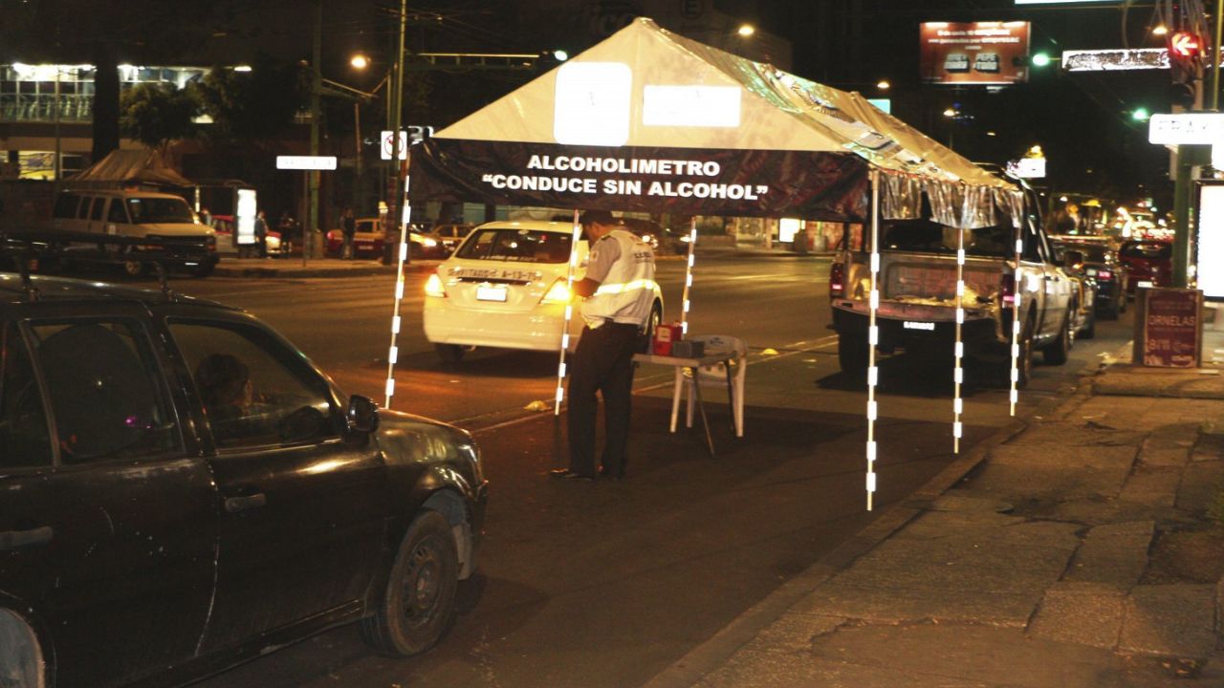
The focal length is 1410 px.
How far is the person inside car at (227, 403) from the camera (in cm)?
506.2
